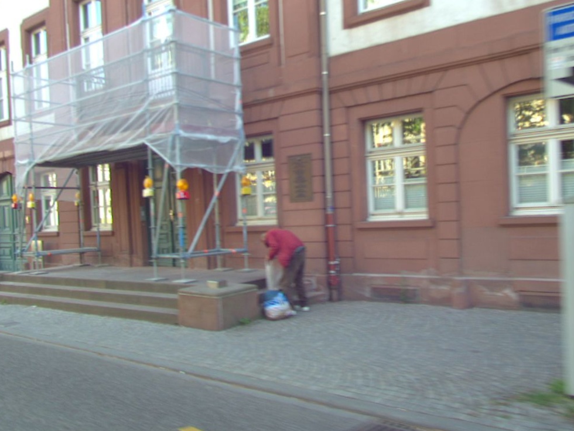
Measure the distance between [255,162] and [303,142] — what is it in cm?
153

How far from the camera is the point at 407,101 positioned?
9.30 meters

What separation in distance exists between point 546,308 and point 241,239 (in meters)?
5.58

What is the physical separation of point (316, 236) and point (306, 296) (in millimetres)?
1364

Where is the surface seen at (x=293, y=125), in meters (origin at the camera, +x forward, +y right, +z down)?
(10.37, 0.11, -1.54)

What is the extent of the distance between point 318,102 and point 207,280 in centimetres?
354

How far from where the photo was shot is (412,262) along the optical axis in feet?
30.6

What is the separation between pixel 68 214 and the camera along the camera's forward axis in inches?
597

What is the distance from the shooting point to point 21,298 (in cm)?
1188

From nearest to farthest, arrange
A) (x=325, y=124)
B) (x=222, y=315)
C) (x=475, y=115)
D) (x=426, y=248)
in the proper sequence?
1. (x=222, y=315)
2. (x=475, y=115)
3. (x=426, y=248)
4. (x=325, y=124)

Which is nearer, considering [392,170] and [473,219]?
[473,219]

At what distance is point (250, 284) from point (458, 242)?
330cm

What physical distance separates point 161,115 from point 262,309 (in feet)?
16.6

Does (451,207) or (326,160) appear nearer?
(451,207)

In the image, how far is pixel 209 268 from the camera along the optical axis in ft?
38.4

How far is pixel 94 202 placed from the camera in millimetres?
14968

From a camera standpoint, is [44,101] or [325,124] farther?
[44,101]

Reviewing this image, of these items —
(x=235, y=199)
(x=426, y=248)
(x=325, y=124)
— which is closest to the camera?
(x=426, y=248)

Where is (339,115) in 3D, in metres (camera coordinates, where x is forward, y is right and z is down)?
(10.04, 0.89, -1.66)

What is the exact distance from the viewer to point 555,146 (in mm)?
8159

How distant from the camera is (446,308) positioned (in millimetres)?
8758

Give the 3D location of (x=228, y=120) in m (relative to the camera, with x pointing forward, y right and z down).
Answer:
(11.11, -1.10, -1.74)

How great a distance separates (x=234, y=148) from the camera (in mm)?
11576
